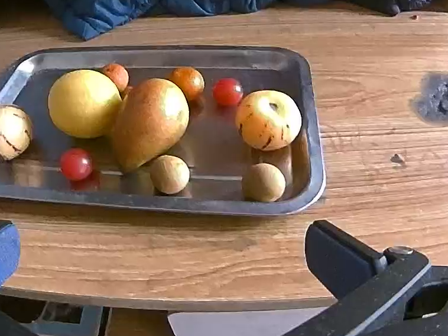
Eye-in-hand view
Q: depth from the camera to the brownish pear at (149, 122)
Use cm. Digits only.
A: 31.6
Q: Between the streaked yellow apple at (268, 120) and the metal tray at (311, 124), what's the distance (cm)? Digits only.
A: 4.6
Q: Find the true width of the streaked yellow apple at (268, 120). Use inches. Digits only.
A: 2.0
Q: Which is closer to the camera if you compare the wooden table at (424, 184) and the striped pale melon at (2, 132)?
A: wooden table
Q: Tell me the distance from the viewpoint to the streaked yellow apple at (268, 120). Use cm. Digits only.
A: 30.7
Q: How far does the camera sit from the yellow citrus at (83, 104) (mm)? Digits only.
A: 340
